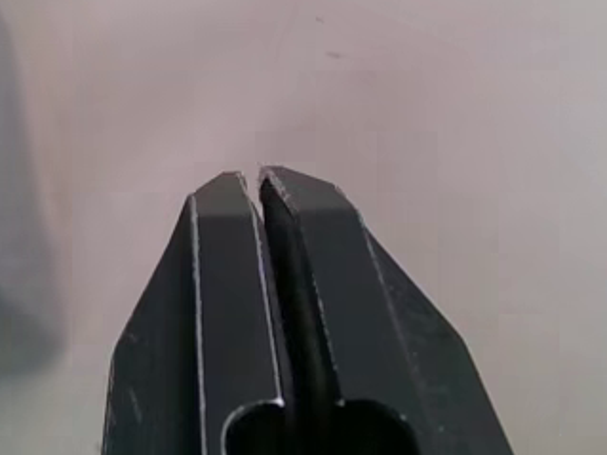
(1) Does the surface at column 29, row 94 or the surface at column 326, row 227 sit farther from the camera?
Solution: The surface at column 29, row 94
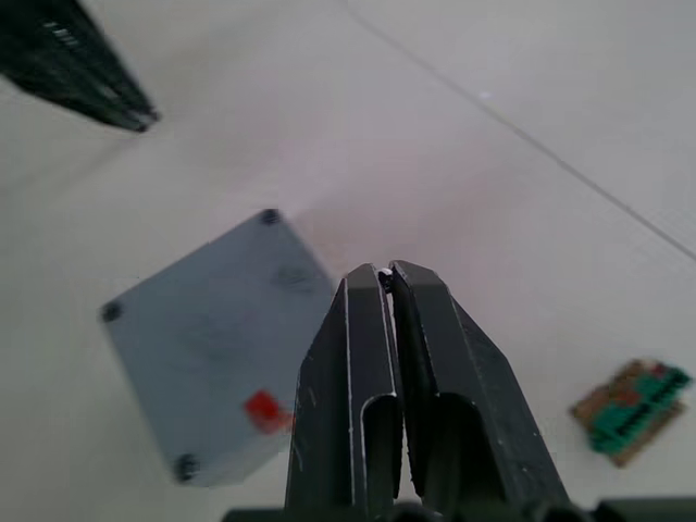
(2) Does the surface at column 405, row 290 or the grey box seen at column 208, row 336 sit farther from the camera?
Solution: The grey box seen at column 208, row 336
